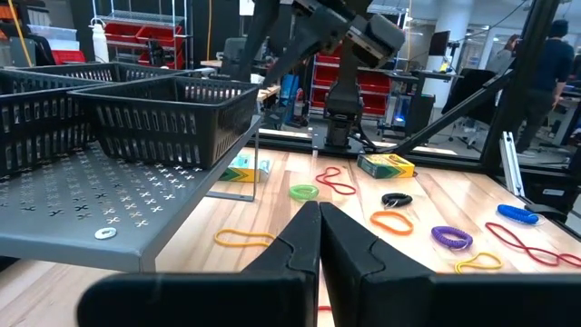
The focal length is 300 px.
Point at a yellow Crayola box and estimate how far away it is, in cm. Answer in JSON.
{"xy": [384, 166], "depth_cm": 60.6}
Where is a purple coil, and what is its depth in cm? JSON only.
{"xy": [457, 244], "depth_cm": 39.9}
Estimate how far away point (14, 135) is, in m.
0.185
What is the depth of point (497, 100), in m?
0.694
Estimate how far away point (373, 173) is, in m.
0.610
